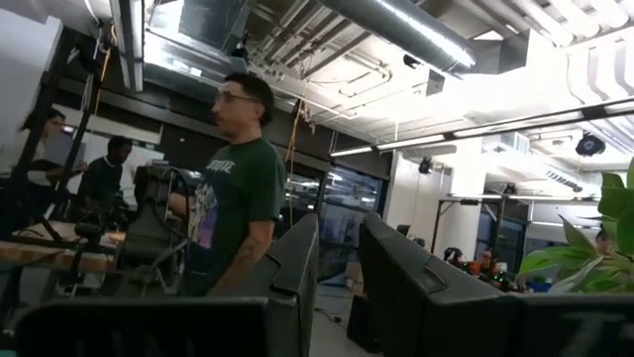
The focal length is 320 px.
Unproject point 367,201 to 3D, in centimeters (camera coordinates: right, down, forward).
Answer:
(87.6, 42.4, 546.1)

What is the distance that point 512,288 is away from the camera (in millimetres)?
3111

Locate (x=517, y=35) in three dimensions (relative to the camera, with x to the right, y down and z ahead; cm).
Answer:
(155.7, -108.6, 245.4)

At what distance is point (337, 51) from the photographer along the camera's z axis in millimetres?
3517

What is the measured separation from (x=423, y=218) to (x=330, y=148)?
190.9 cm

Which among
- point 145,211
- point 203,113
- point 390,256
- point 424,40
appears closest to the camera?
point 390,256

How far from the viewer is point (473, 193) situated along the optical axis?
5029 mm

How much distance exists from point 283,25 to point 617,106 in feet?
9.413

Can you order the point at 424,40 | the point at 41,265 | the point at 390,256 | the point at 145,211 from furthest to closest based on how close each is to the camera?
the point at 424,40 → the point at 41,265 → the point at 145,211 → the point at 390,256

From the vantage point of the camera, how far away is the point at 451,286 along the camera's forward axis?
0.061m

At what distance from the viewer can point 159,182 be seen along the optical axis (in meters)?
0.505

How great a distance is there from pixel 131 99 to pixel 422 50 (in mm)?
3949

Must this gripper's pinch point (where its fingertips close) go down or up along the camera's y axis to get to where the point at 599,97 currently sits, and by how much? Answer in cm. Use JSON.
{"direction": "up", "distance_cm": 60.7}

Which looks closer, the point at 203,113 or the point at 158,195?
the point at 158,195

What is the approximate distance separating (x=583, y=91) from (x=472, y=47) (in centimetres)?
89.3

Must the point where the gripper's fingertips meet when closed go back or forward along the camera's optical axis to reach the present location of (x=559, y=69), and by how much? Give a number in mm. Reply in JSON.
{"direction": "forward", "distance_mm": 2371}

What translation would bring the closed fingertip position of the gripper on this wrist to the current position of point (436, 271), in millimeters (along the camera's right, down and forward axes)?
(14, 1, -43)

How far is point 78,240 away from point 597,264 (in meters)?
1.927

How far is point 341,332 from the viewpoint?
3591 mm

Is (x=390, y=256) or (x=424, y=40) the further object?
(x=424, y=40)

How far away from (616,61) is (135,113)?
5183 millimetres

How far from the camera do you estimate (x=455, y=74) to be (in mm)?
2691

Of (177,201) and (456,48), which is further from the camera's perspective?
(456,48)

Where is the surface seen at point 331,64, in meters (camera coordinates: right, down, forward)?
(0.190, -1.305, 3.774)

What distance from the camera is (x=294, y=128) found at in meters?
5.259

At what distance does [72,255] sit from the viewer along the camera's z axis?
1.398 m

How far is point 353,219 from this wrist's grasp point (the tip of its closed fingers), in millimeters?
5369
